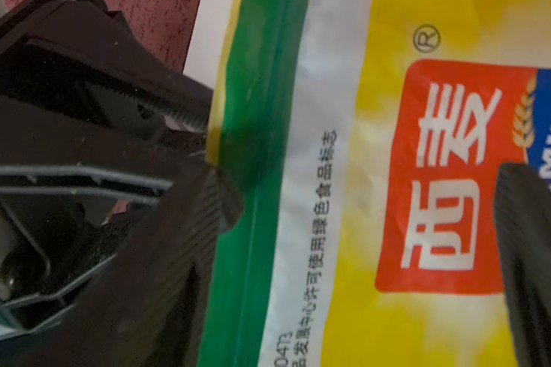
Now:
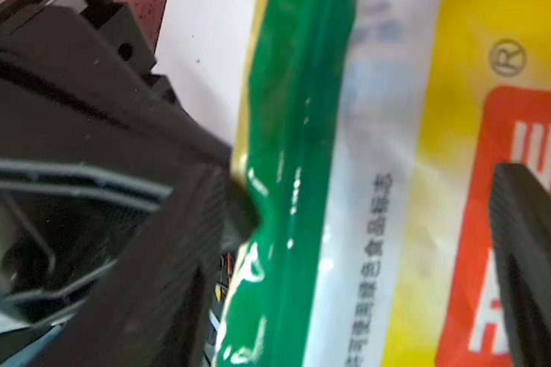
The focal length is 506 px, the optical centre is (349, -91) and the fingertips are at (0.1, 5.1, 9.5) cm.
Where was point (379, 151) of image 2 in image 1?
[323, 110]
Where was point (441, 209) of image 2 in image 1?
[374, 153]
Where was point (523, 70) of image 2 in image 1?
[438, 47]
